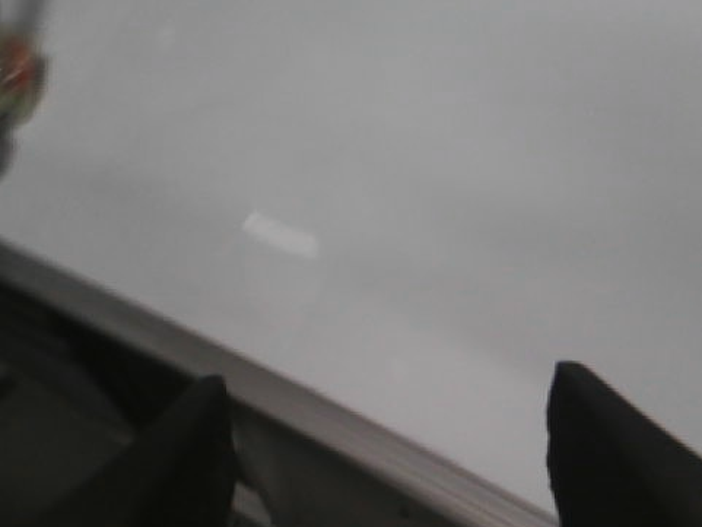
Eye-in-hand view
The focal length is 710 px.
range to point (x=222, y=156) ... 318 millimeters
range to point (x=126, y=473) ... 86 millimeters
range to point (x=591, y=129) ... 249 millimeters
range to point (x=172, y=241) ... 330 millimeters
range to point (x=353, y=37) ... 288 millimeters
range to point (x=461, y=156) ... 270 millimeters
